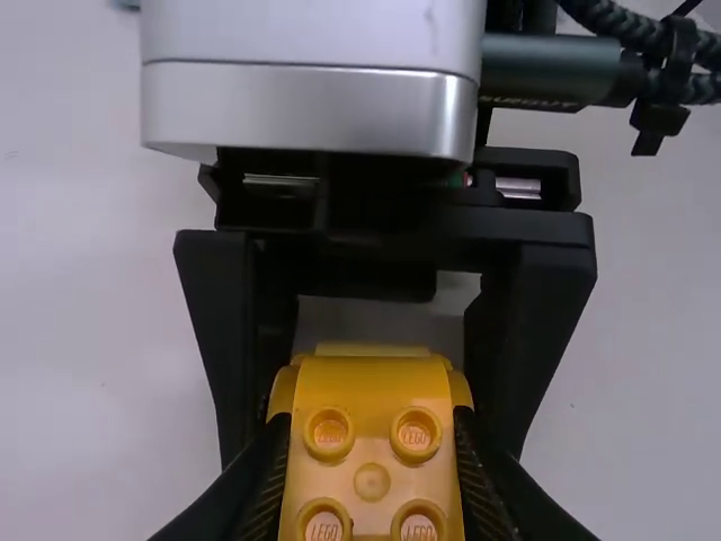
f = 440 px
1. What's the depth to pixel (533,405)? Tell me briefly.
Somewhere near 10.4 cm.
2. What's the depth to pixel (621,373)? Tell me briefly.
Somewhere near 16.0 cm.
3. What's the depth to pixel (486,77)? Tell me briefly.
Somewhere near 6.2 cm.
